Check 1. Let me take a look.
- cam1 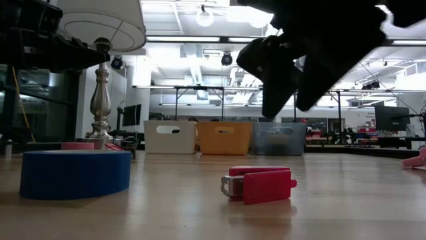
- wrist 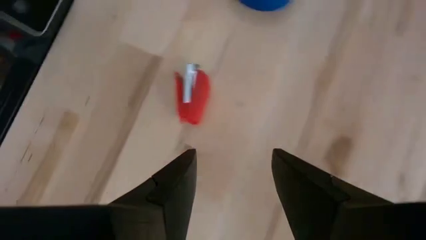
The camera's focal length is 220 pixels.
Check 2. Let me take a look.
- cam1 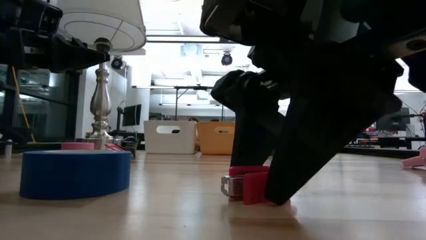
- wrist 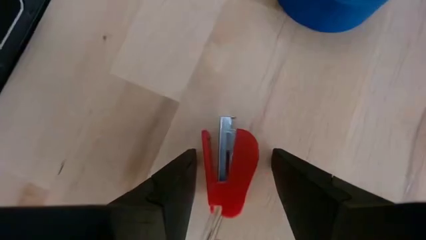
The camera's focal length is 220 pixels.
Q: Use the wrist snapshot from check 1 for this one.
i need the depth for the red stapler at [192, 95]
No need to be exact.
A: 163 mm
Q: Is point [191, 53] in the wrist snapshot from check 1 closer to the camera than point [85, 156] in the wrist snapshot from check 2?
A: no
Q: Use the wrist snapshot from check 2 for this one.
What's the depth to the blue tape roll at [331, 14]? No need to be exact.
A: 112 mm
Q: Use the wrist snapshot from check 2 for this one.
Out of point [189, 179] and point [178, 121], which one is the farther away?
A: point [178, 121]
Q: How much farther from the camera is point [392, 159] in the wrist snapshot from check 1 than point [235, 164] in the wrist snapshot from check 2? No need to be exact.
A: 62 mm
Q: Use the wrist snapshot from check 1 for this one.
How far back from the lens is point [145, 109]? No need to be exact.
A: 179 mm
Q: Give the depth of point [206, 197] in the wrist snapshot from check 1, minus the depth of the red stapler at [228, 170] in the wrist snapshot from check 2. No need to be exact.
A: 65 mm
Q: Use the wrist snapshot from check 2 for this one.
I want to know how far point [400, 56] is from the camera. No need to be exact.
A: 121 mm
